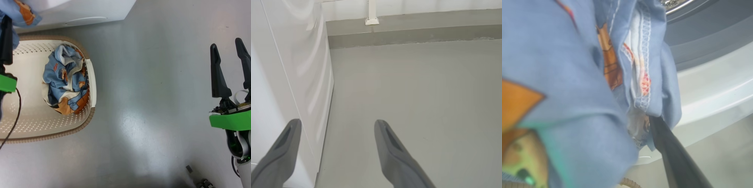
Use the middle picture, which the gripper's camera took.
Point (347, 20) is at a depth of 112 centimetres.
Between point (309, 152) and point (360, 44), the one closer to the camera is point (309, 152).
The distance between the lens and point (489, 84) is 75 centimetres.
Looking through the camera, point (466, 151) is about 52 centimetres away.
